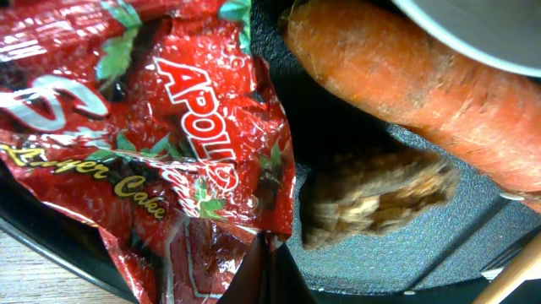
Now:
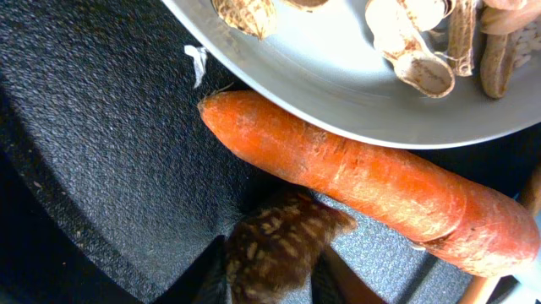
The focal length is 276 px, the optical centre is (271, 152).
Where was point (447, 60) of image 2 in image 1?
out of view
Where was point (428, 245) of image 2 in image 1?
[532, 195]
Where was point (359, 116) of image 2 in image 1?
[494, 34]
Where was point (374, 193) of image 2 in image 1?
[496, 136]
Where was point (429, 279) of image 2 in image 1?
[490, 224]
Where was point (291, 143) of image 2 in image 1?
[409, 71]
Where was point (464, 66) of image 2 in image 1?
out of view
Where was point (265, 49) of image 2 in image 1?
out of view
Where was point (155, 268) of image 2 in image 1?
hidden
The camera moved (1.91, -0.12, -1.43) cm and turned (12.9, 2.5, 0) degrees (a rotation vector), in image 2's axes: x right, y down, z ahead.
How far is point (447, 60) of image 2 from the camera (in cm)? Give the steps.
Same point in image 1: out of view, so can't triangulate
Depth by eye ≈ 8.5 cm
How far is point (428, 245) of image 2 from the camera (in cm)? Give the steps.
Same point in image 1: (532, 195)
Lens distortion: small
With the camera's turn undone = (532, 195) rotated by (-12.9, -2.5, 0) degrees = (525, 259)
Disparity in x = 525 - 428 = 97 px
Pixels from centre = 525 - 271 = 254 px
Depth = (focal length · move right - pixels from centre · move ahead) / disparity = (276 · 1.91 - 254 · (-1.43)) / 97 = (527.16 - (-363.22)) / 97 = 890.38 / 97 = 9.2 cm
